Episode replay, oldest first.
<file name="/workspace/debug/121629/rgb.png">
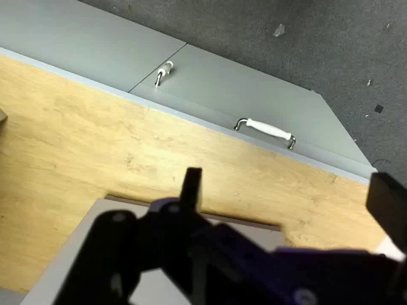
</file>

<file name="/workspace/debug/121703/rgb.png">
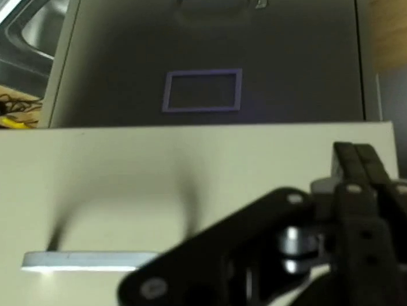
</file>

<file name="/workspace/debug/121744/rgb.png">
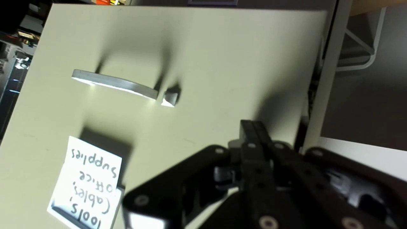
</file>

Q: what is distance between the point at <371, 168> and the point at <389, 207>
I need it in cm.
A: 2.1 centimeters.
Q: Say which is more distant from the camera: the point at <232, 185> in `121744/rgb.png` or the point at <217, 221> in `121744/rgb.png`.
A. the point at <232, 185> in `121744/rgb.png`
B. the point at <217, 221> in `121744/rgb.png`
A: A.
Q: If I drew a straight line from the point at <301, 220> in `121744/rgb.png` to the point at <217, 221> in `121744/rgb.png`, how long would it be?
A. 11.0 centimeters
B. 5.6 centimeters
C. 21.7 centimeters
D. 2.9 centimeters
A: D.
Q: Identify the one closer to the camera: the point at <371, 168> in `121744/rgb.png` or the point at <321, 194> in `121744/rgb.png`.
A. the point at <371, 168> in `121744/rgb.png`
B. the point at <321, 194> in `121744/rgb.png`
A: B.
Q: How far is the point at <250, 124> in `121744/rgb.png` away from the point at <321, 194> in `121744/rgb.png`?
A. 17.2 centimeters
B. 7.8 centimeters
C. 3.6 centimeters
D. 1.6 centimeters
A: B.
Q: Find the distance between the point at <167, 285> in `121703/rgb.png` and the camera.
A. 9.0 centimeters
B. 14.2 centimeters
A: A.
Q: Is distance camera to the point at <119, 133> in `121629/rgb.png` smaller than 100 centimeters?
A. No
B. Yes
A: B.
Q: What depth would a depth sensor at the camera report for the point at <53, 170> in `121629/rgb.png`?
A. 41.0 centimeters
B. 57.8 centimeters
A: B.
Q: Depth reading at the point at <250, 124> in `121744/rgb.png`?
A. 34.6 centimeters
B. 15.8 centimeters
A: B.
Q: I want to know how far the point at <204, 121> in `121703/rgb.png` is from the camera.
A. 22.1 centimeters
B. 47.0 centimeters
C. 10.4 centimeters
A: B.
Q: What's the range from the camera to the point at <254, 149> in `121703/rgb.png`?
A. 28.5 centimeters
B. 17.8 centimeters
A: A.
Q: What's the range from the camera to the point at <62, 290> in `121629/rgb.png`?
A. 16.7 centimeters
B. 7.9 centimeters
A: B.
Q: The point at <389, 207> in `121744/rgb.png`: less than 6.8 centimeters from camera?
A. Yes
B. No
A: B.
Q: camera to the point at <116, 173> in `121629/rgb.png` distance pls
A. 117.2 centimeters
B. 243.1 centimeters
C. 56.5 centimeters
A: C.
